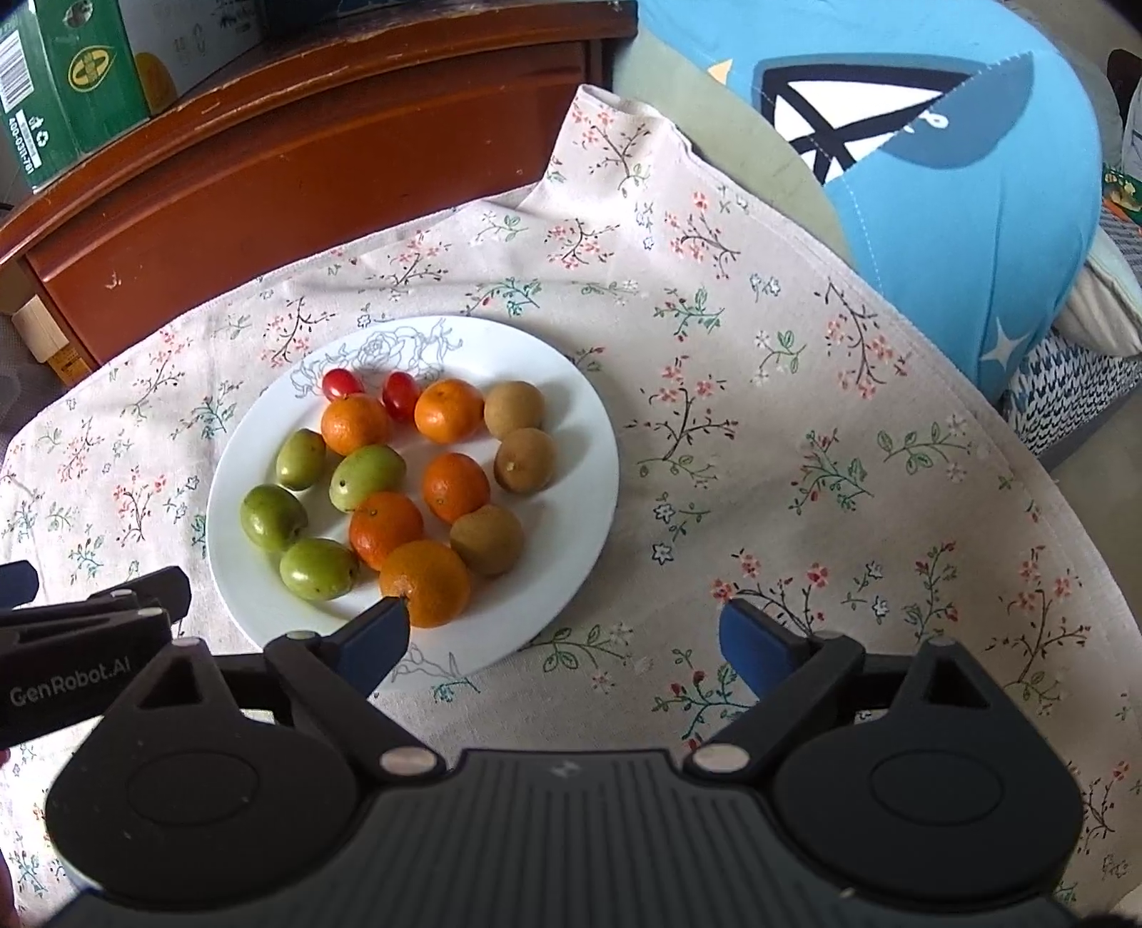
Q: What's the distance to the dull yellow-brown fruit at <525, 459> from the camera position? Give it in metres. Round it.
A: Around 0.22 metres.
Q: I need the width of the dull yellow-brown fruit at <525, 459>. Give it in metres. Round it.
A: Something like 0.03 metres.
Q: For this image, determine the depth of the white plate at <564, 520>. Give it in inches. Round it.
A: I'd say 9 inches.
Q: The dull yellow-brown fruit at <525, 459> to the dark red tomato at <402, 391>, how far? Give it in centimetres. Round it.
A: Estimated: 8 centimetres.
